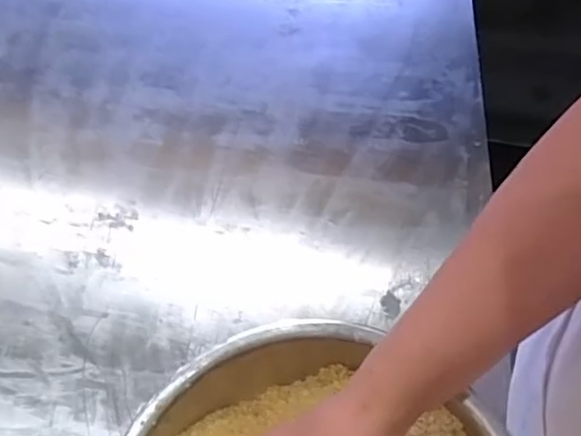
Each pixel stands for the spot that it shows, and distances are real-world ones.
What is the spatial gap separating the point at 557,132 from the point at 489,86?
1119 millimetres

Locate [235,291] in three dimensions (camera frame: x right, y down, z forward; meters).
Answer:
(-0.059, 0.078, 0.644)

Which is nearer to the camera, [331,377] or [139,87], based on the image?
[331,377]

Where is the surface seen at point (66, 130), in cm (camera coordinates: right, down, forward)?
(-28.5, -11.2, 74.0)

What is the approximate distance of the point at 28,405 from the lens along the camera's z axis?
597 millimetres

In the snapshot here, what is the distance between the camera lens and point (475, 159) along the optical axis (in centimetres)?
69.9

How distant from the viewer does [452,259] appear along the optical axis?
372 millimetres

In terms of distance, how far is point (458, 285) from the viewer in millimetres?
369

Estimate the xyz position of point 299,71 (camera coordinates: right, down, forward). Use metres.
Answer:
(0.011, -0.191, 0.765)

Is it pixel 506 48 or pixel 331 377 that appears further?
pixel 506 48

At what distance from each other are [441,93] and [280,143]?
0.214m

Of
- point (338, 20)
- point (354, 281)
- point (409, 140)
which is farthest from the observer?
point (338, 20)

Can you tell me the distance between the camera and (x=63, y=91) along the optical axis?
30.28 inches

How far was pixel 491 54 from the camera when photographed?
1.317 meters

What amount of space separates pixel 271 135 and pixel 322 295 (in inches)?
8.26

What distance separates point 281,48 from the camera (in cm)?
78.4

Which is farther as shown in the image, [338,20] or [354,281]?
[338,20]

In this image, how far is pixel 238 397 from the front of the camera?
1.824ft

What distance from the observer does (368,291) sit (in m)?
0.634

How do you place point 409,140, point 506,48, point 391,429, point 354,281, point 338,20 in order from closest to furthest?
point 391,429 < point 354,281 < point 409,140 < point 338,20 < point 506,48

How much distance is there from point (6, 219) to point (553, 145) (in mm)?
590

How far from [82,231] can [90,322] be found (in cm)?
10.9

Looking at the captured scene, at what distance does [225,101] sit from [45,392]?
392 mm
